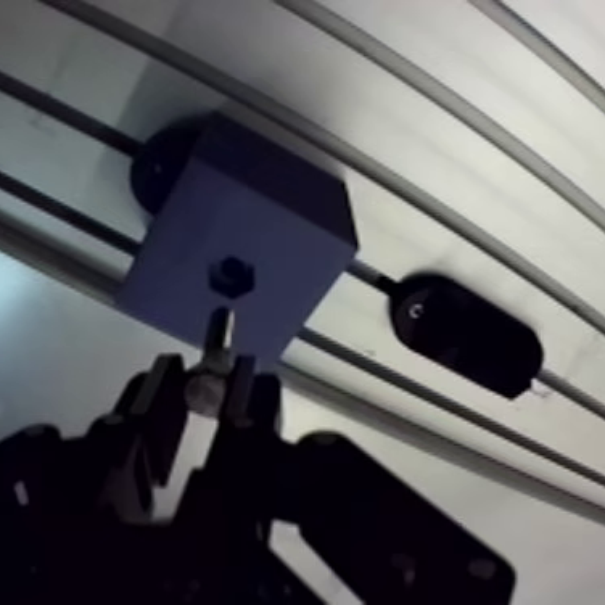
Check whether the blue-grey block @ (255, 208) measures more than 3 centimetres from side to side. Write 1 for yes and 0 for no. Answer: 1
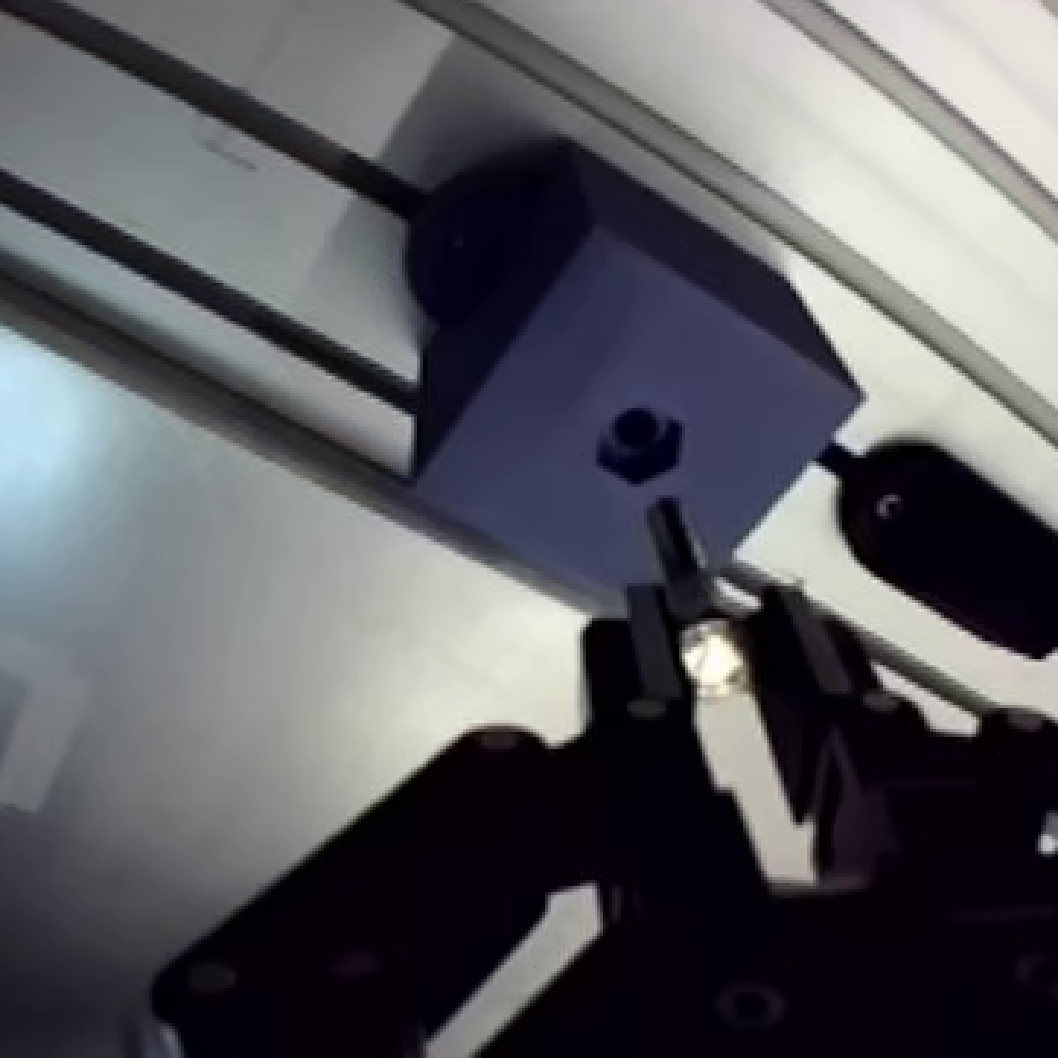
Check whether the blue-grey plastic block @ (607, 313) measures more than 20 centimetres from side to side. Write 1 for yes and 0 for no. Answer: 0
